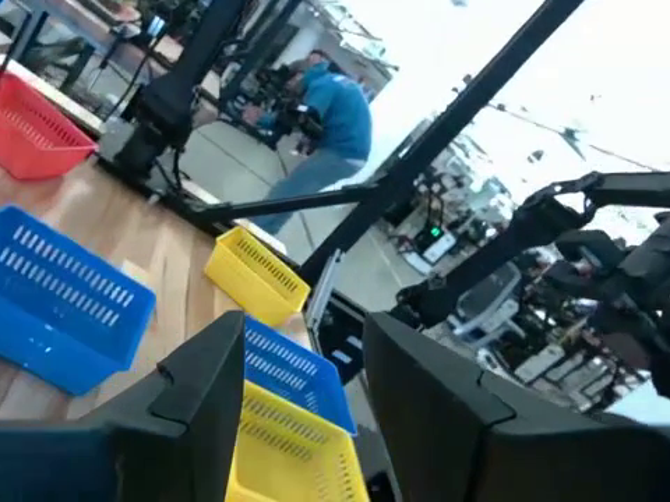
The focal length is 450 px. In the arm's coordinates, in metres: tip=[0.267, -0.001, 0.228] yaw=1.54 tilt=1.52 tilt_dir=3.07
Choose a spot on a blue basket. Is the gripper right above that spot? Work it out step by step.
Blue basket: pixel (31, 297)
Going straight down, the gripper lands: below the image
Gap right in the image: about -0.096 m
Gap up in the image: about 0.267 m
Image right, in the arm's axes = (cos(yaw), sin(yaw)) = (cos(1.54), sin(1.54)) = (0.031, 1.000)
Image up, in the arm's axes = (-sin(yaw), cos(yaw)) = (-1.000, 0.031)
Move = gap right * image right + gap up * image up = -0.096 * (0.031, 1.000) + 0.267 * (-1.000, 0.031) = (-0.270, -0.088) m
New position = tip + move = (0.267, -0.001) + (-0.270, -0.088) = (-0.003, -0.089) m
Distance to move = sqrt((-0.270)^2 + (-0.088)^2) = 0.284 m
Lined up (within 0.02 m)? 0.284 >= 0.02, so no
